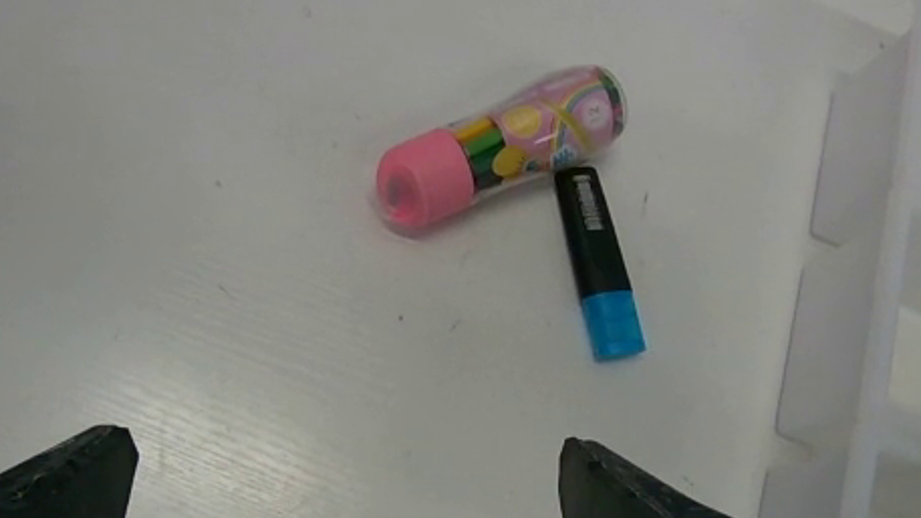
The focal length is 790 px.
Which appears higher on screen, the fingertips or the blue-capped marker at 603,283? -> the blue-capped marker at 603,283
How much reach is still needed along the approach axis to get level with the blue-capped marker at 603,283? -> 8.2 in
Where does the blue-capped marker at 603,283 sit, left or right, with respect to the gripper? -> right
